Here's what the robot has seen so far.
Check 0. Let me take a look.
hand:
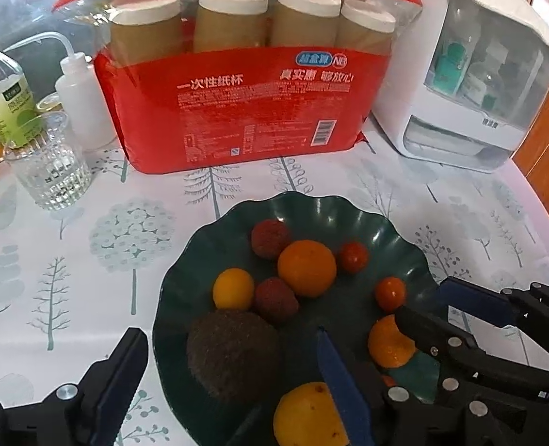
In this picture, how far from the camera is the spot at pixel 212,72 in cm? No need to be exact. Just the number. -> 22
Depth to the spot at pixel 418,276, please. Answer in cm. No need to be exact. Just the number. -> 25
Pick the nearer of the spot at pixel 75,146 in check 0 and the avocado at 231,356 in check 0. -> avocado at 231,356 in check 0
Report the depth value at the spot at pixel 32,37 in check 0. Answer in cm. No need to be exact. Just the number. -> 21
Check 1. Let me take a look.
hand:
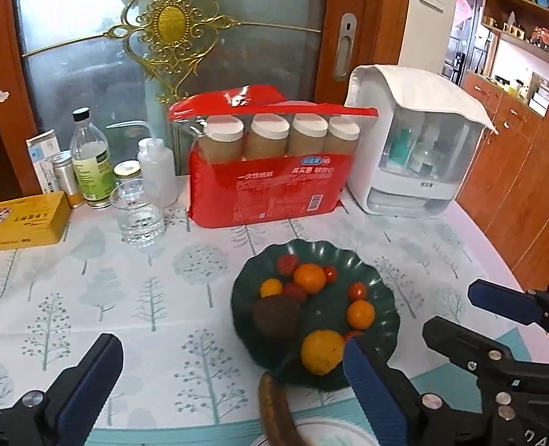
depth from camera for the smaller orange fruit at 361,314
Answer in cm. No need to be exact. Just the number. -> 38
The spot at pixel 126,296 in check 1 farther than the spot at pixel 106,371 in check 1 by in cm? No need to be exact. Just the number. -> 30
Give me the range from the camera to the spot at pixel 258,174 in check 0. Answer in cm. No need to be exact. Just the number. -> 33
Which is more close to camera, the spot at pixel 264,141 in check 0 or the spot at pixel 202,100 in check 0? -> spot at pixel 202,100 in check 0
